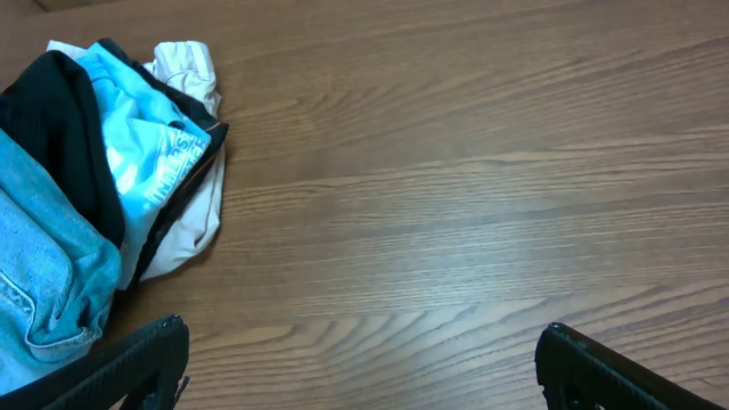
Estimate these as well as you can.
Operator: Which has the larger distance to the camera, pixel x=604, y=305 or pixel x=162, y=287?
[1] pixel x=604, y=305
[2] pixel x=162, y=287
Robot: [2]
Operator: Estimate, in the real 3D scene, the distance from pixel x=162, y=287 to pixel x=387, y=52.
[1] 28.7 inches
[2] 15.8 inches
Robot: [2]
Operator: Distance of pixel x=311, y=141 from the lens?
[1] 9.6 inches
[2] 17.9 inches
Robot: [2]
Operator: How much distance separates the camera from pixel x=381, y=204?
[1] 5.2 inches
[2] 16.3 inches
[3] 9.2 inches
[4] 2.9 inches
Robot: [2]
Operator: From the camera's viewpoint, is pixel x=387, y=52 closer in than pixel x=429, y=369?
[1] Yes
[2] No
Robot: [2]
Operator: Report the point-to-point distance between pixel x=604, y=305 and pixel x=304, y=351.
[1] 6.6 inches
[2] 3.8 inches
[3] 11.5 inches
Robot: [3]
